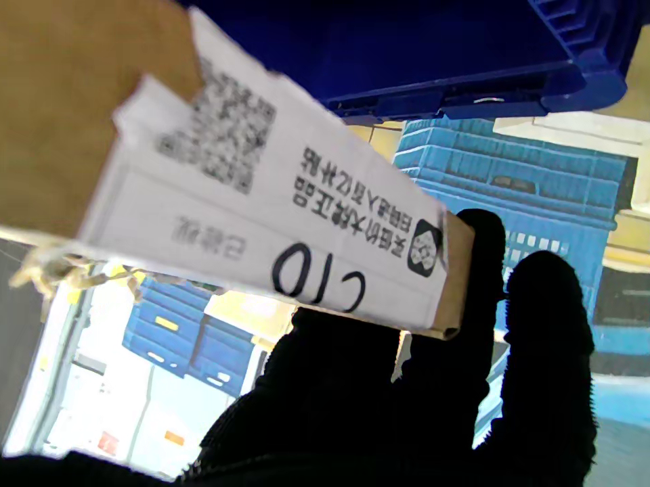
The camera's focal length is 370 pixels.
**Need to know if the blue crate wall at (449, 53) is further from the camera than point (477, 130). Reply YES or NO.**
NO.

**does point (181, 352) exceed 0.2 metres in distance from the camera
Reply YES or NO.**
YES.

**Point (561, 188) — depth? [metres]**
It's 0.311 metres away.

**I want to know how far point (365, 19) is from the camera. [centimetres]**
That's 32.4 centimetres.

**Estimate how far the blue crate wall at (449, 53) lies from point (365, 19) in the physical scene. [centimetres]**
Roughly 11.7 centimetres.

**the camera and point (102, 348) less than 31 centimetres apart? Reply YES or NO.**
NO.

